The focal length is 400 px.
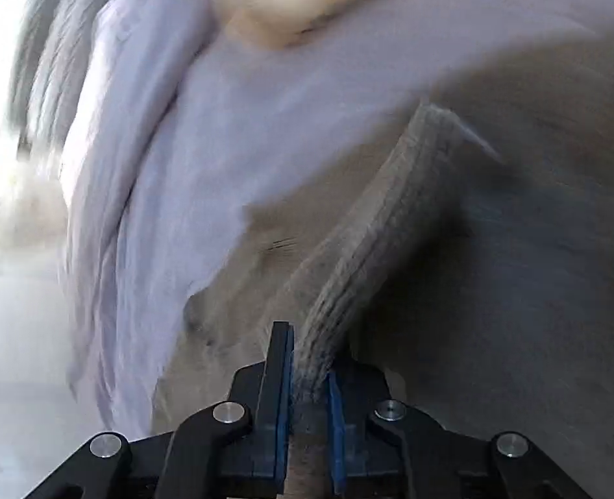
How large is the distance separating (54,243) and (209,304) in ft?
7.564

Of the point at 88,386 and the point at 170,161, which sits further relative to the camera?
the point at 88,386

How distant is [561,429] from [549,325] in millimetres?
33

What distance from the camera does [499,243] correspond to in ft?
0.393

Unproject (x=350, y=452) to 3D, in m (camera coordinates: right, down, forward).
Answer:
(0.009, 0.041, 0.073)

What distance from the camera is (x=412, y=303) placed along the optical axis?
0.145 metres

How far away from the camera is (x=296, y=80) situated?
0.232 metres

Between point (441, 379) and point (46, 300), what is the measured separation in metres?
2.421

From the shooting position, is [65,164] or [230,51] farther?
[65,164]

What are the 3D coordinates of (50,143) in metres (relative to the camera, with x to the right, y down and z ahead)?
(-1.259, -0.506, 1.624)

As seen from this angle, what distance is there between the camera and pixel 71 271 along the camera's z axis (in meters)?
1.048

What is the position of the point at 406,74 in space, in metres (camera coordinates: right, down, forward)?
(0.044, -0.076, 0.159)

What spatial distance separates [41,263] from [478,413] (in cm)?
257.4

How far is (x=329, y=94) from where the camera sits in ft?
0.666

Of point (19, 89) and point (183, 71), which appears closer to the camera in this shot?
point (183, 71)

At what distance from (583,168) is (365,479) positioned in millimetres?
103

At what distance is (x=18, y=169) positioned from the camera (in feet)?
6.042

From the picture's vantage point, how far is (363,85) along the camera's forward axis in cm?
18.2

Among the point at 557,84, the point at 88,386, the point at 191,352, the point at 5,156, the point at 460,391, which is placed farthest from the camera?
the point at 5,156

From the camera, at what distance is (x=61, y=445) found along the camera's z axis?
4.989 feet

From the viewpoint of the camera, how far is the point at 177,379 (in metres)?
0.331

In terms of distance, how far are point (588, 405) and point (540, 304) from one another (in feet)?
0.115

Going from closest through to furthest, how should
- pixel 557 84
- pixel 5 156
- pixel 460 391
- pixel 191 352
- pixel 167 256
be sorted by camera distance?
pixel 557 84 < pixel 460 391 < pixel 191 352 < pixel 167 256 < pixel 5 156
